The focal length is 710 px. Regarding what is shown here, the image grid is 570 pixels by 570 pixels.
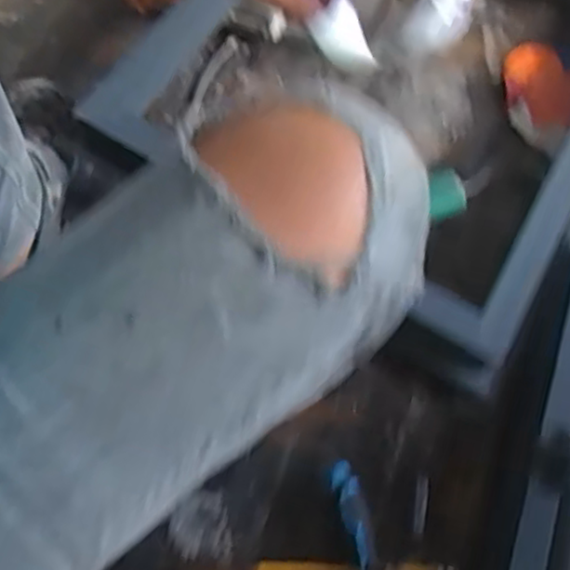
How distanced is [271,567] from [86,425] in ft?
1.340

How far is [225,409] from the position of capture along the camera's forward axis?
1.036 ft

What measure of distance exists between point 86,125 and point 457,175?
39.6 cm

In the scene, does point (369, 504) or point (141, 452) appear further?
point (369, 504)

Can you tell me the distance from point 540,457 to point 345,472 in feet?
0.561

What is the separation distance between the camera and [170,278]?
0.962ft

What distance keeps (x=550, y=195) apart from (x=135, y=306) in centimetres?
55.1

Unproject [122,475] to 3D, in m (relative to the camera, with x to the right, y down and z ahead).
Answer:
(-0.069, 0.080, 0.317)

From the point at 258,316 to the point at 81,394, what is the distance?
0.078 metres

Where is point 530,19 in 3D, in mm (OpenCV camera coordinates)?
(351, -380, 967)

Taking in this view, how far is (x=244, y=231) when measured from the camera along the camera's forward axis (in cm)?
29.5

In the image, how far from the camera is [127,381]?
0.987 ft

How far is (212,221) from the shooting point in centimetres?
29.4

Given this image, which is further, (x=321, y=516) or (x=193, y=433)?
(x=321, y=516)

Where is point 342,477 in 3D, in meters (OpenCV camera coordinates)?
(0.053, 0.170, 0.658)

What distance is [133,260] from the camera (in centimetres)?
29.9

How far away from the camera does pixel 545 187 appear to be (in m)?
0.720

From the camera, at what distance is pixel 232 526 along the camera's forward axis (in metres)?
0.674

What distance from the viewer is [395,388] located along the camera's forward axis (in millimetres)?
702

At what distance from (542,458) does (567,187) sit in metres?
0.285
